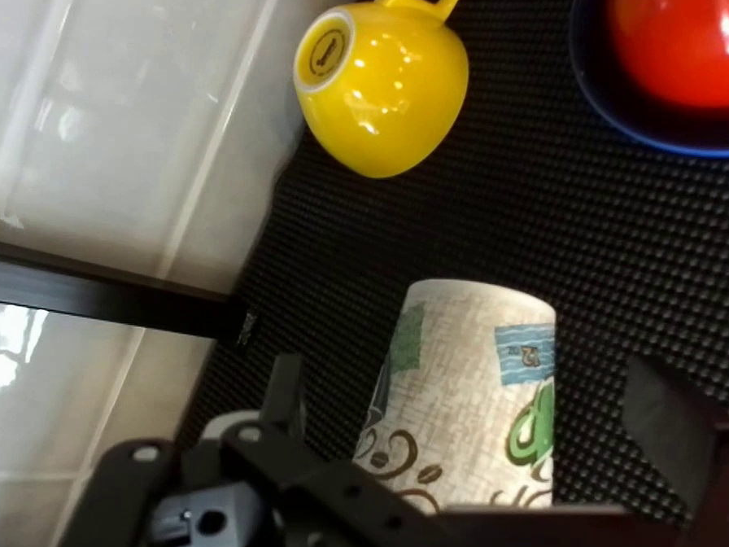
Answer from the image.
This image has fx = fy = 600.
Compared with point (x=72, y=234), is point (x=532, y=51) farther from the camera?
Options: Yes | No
No
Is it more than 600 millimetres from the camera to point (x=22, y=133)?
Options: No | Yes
No
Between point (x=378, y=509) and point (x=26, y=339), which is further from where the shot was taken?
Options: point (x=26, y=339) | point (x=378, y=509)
point (x=26, y=339)
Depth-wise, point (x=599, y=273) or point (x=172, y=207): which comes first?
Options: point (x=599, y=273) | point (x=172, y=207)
point (x=599, y=273)
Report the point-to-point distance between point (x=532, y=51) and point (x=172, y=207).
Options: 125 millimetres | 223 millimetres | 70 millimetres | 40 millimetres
223 millimetres
